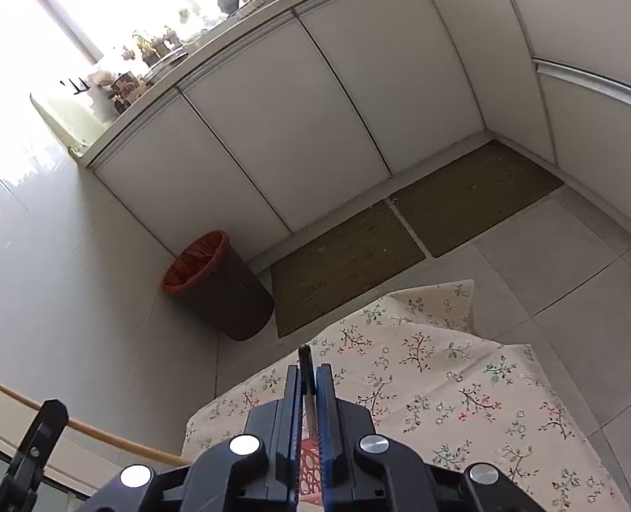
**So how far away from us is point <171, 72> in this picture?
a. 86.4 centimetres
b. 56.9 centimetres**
a.

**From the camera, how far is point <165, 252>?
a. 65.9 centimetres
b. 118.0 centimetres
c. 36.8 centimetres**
b.

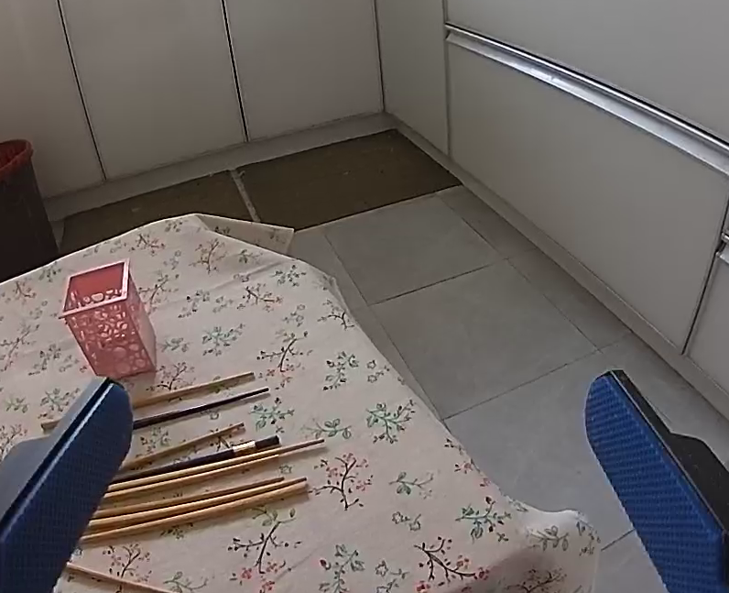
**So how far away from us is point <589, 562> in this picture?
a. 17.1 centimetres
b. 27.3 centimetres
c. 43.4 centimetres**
c.

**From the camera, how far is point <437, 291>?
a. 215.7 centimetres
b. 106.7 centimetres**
b.

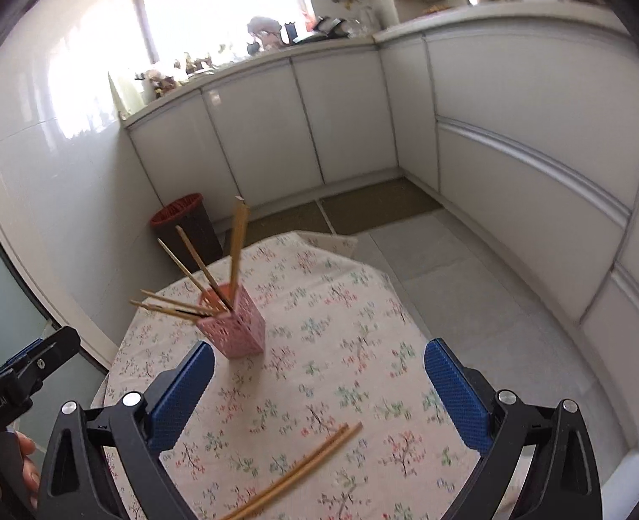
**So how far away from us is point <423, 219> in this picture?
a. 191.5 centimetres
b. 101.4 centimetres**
b.

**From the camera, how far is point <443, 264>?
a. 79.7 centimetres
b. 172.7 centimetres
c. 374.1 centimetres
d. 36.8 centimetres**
a.

